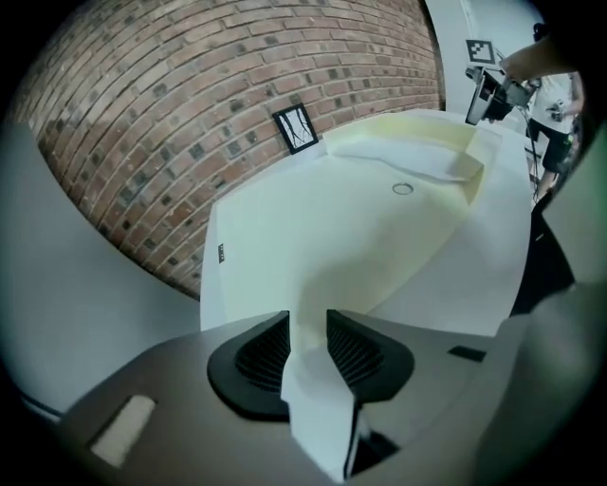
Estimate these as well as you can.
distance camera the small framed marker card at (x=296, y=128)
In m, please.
I'd say 0.413 meters.
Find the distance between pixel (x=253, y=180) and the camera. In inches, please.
16.9 inches.
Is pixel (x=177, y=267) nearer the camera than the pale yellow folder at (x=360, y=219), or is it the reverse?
The nearer one is the pale yellow folder at (x=360, y=219).
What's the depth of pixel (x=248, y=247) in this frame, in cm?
Roughly 22.0 centimeters.
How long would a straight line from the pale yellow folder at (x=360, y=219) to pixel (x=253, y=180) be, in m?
That's roughly 0.391 meters.
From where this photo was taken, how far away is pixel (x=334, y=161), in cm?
About 29.7 centimeters from the camera.
